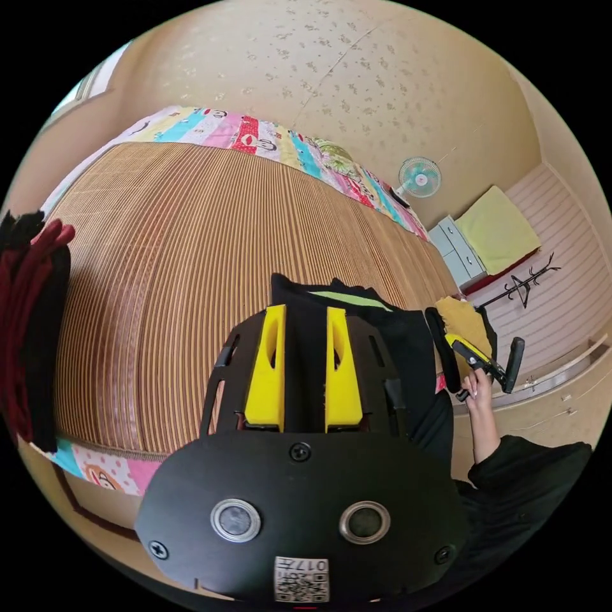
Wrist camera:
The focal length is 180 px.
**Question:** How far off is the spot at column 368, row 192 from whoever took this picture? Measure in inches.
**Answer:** About 38.4 inches.

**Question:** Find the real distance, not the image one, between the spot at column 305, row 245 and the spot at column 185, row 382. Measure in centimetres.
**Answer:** About 39.5 centimetres.

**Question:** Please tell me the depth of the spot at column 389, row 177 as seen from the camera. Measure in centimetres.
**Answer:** About 136.3 centimetres.

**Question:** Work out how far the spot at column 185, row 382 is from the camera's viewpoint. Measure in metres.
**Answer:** About 0.205 metres.

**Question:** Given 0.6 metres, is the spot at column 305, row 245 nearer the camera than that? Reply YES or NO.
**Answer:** YES.

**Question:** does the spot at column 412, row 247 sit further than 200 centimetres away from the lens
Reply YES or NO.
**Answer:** NO.

